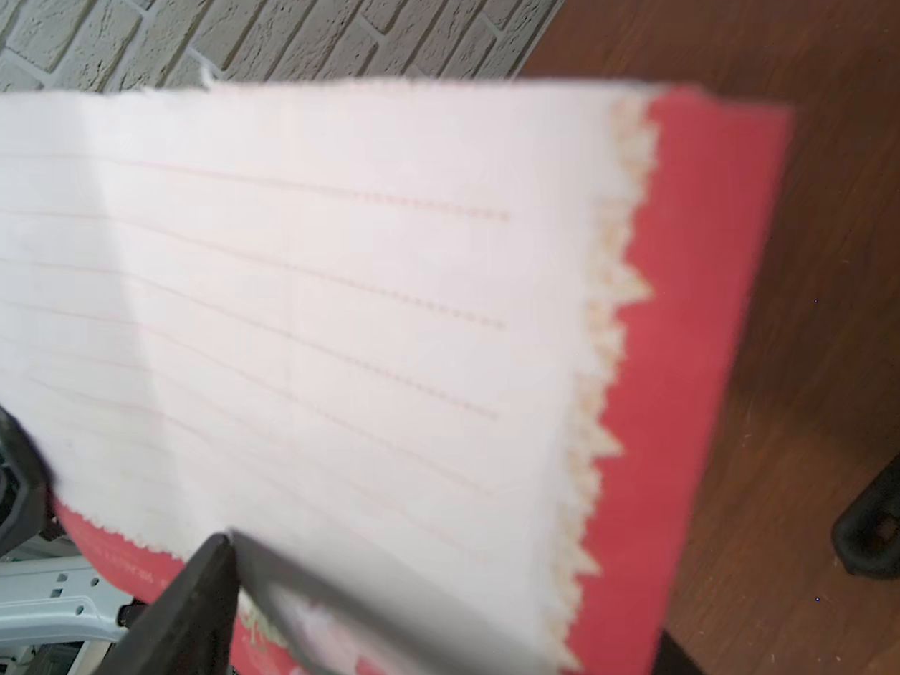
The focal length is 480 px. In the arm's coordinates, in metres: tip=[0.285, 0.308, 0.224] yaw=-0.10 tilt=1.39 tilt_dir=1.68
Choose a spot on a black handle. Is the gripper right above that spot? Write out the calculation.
Black handle: at (893, 517)
Going straight down, the gripper lands at: (384, 557)
Offset right in the image ≈ 0.063 m
Offset up in the image ≈ 0.044 m
Image right, in the arm's axes = (cos(yaw), sin(yaw)) = (cos(-0.10), sin(-0.10)) = (0.995, -0.100)
Image up, in the arm's axes = (-sin(yaw), cos(yaw)) = (0.100, 0.995)
Move = offset right * image right + offset up * image up = 0.063 * (0.995, -0.100) + 0.044 * (0.100, 0.995) = (0.067, 0.037) m
Goal = tip + move = (0.285, 0.308) + (0.067, 0.037) = (0.352, 0.345) m
Length of the move = sqrt(0.067^2 + 0.037^2) = 0.077 m
Lined up (within 0.02 m)? 0.077 >= 0.02, so no
